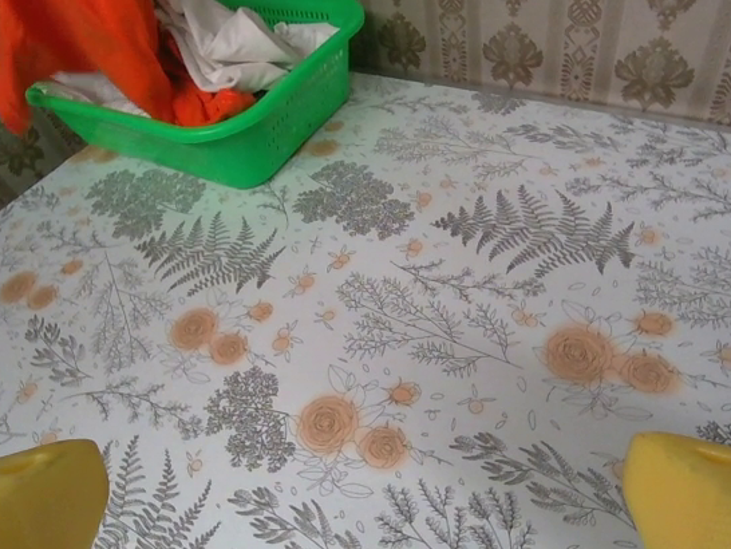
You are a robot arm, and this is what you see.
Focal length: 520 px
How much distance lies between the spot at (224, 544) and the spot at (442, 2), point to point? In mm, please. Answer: Roughly 547mm.
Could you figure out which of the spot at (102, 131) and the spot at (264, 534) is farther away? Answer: The spot at (102, 131).
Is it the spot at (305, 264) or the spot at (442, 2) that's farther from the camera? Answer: The spot at (442, 2).
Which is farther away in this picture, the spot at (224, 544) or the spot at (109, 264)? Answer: The spot at (109, 264).
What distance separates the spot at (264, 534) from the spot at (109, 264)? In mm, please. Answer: Roughly 310mm.
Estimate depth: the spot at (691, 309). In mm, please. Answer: Roughly 354mm.
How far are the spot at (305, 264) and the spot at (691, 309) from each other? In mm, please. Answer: Roughly 289mm.
